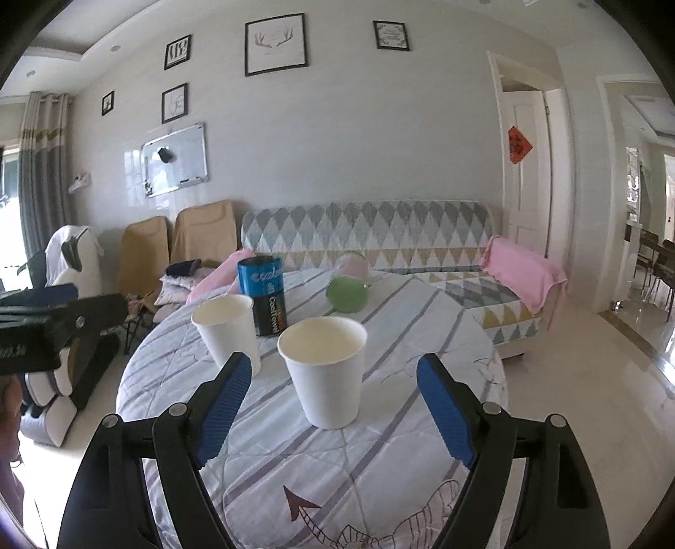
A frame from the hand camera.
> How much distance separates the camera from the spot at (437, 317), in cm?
Approximately 36.5 cm.
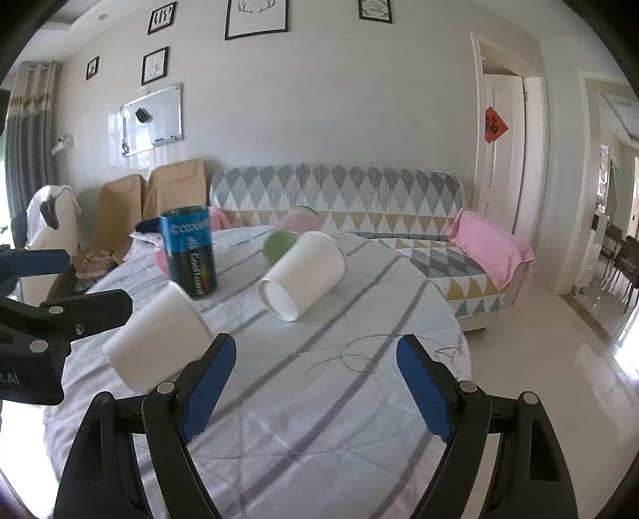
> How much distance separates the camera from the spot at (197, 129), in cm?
Approximately 125.9 cm.
